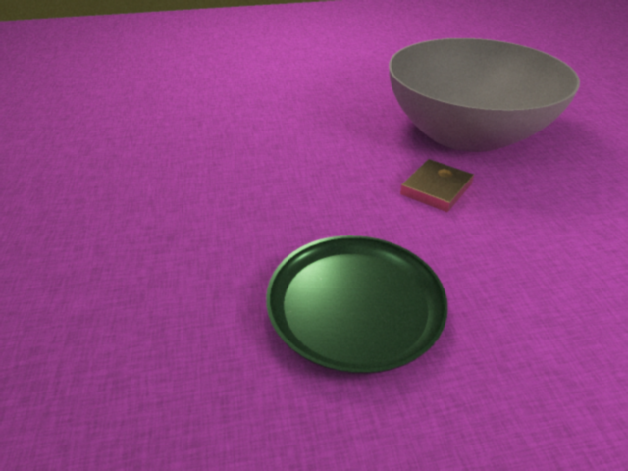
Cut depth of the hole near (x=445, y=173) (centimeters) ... 0.4
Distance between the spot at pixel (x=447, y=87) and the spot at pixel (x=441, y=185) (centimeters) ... 24.6
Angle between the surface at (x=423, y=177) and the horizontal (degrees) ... 0
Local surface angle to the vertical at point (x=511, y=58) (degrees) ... 17
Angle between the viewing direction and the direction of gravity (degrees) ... 49
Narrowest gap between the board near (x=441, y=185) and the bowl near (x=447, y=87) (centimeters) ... 3.4
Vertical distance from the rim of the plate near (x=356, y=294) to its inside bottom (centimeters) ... 1.1
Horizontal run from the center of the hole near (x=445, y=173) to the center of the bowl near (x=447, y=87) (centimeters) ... 14.3
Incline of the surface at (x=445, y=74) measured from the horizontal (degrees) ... 55
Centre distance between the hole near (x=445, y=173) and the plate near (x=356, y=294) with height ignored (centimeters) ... 22.3
